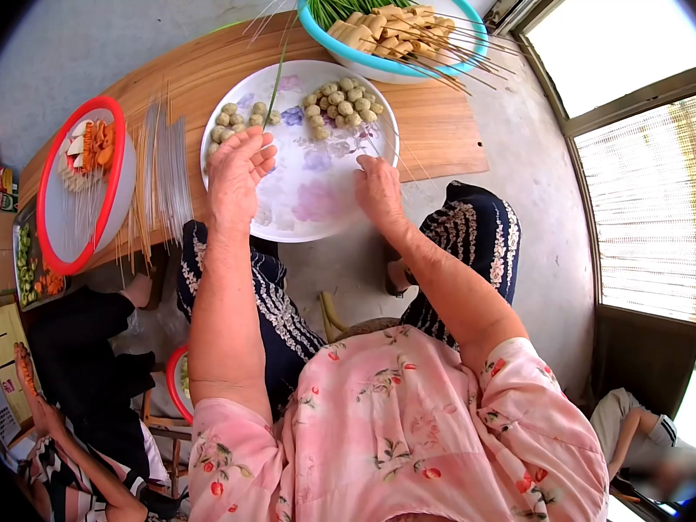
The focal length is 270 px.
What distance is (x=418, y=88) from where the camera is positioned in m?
0.439

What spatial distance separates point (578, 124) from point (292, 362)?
1.361m

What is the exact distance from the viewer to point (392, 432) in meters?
0.223

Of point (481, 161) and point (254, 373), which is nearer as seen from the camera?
point (254, 373)

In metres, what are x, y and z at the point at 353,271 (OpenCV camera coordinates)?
(0.017, 0.031, 0.762)

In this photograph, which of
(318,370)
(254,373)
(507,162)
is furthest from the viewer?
(507,162)

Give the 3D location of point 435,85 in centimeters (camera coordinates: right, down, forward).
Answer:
(17.2, -35.3, 43.2)

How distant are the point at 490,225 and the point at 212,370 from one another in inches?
15.50

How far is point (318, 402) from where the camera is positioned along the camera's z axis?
27.1cm

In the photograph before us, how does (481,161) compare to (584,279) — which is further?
(584,279)

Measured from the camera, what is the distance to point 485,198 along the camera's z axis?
1.163ft

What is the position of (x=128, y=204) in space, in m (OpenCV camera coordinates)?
(-0.454, -0.112, 0.404)

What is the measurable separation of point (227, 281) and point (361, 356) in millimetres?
203

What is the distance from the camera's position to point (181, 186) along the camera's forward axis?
0.426m

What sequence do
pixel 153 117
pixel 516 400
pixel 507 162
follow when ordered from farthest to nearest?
1. pixel 507 162
2. pixel 153 117
3. pixel 516 400

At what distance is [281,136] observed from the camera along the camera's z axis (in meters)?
0.437

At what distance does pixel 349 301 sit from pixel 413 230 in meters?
0.478

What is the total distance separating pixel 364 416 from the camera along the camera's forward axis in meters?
0.252

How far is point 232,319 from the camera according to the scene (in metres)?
0.259

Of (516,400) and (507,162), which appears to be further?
(507,162)

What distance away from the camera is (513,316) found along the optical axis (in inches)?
10.40

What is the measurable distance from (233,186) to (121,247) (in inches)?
15.87

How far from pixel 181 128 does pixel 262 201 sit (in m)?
0.256
